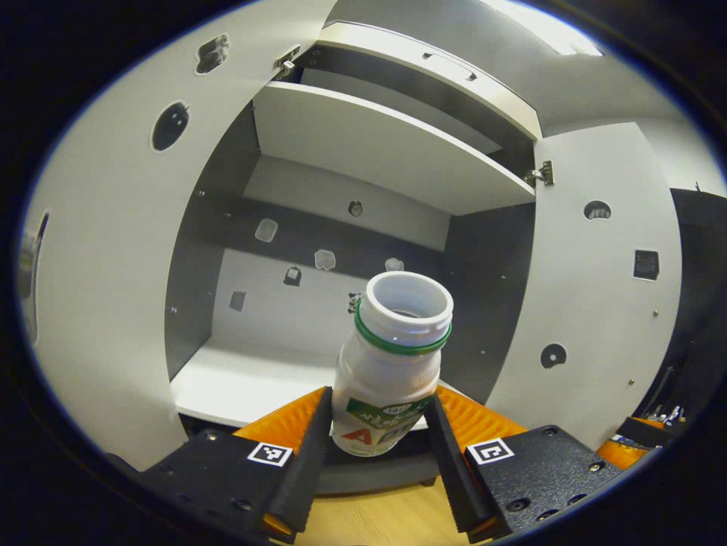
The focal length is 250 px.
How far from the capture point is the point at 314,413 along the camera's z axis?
0.101m

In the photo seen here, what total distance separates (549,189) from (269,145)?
50.3cm

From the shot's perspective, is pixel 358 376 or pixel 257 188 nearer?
pixel 358 376

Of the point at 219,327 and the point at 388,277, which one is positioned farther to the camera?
the point at 219,327

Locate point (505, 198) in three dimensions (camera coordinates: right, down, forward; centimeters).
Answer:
(25.9, -15.9, 37.1)

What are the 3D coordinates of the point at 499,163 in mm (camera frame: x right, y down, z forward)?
(289, -273, 414)

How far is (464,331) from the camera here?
443 millimetres

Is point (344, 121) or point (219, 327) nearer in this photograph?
point (344, 121)

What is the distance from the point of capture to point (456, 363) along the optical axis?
1.430 ft

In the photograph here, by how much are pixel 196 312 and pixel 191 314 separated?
2.6cm

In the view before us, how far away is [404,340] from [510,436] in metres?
0.066

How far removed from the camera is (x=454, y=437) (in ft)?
0.243

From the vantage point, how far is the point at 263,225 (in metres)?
0.445

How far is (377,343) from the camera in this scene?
80 millimetres

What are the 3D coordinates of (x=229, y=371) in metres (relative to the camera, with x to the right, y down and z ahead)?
(-0.214, 0.171, 0.308)

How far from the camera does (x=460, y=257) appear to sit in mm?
509

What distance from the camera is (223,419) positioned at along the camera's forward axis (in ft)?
0.625

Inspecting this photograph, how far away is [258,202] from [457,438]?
0.500 meters

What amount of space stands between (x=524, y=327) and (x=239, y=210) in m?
0.559

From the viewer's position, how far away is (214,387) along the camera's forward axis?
0.815 ft

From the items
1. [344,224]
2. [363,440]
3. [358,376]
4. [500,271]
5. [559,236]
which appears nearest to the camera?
[358,376]

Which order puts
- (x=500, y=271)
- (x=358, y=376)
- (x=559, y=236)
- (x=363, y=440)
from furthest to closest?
(x=500, y=271)
(x=559, y=236)
(x=363, y=440)
(x=358, y=376)

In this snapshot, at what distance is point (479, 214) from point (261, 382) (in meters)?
0.554
